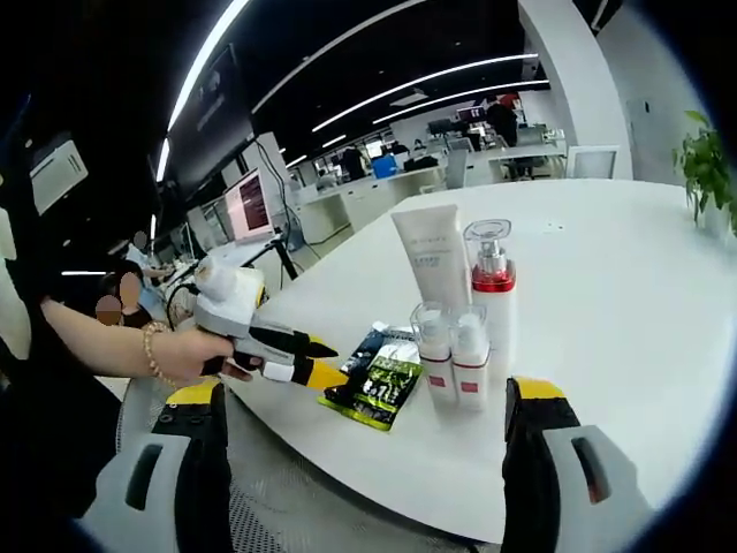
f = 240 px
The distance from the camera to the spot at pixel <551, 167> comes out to 228.3 centimetres.
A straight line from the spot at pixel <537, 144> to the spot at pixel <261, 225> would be 376.6 centimetres long.
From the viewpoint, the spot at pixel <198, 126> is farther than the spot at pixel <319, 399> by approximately 28.4 centimetres.
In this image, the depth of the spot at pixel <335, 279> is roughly 63.1 centimetres.
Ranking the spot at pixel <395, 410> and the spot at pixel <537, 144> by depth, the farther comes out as the spot at pixel <537, 144>.
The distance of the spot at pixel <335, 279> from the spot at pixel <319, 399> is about 37.3 centimetres.
